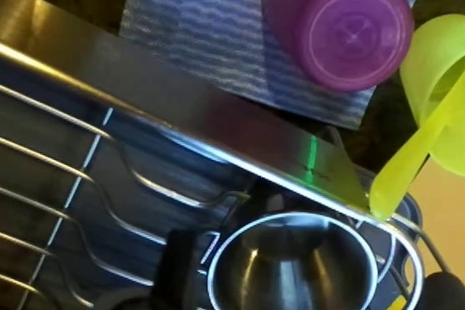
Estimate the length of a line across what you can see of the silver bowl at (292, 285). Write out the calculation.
Actual size ≈ 9.1 cm
Edges: (206, 278), (376, 278)
Size in the image = 376 - 206 = 170 px
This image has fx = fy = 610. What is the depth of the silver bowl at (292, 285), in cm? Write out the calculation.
Distance = focal length × actual size / size in the image = 610 × 9.1 / 170 = 32.7 cm
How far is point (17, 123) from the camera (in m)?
0.350
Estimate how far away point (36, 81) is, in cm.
33.6
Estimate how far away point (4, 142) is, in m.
0.351
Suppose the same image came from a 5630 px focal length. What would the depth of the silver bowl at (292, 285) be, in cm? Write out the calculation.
Distance = focal length × actual size / size in the image = 5630 × 9.1 / 170 = 301.4 cm
